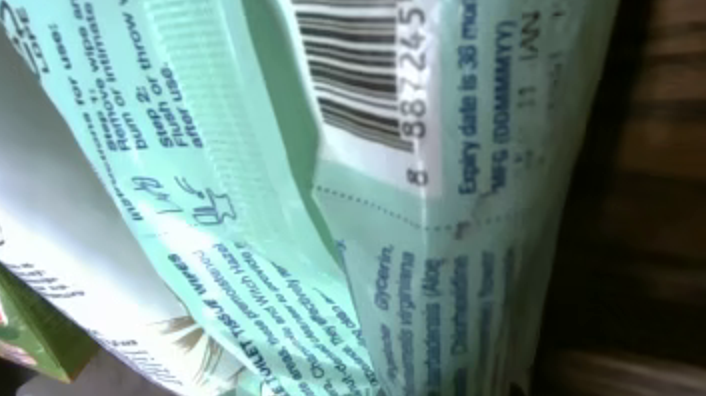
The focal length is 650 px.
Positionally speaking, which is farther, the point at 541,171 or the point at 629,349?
the point at 629,349

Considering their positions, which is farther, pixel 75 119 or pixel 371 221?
pixel 75 119

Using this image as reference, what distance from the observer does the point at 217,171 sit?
78 mm

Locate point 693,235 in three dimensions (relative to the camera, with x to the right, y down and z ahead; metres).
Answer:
(0.039, 0.004, 0.070)

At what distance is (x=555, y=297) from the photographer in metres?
0.092

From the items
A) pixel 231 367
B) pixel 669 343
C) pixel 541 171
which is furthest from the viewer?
pixel 231 367

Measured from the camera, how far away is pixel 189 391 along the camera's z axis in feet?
0.444

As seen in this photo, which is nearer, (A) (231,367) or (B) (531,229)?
(B) (531,229)

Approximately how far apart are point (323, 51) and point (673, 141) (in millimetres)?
38

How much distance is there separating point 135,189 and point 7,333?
0.435 ft

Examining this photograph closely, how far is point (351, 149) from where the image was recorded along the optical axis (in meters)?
0.062

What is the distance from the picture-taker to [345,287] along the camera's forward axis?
8.2 centimetres

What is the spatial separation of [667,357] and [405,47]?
0.195 feet

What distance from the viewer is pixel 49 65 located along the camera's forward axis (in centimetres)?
8.1

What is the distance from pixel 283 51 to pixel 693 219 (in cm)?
4.8

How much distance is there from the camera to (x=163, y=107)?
76 mm

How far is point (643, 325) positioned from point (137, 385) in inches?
11.97

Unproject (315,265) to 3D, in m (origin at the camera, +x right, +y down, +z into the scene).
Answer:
(-0.004, 0.008, 0.081)

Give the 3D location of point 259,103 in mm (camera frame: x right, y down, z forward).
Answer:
(-9, -10, 68)

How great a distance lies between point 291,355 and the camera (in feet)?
0.329

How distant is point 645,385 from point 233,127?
0.067m

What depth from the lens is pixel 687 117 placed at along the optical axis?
0.064 meters

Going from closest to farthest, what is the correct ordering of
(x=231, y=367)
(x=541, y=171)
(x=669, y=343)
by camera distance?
(x=541, y=171), (x=669, y=343), (x=231, y=367)
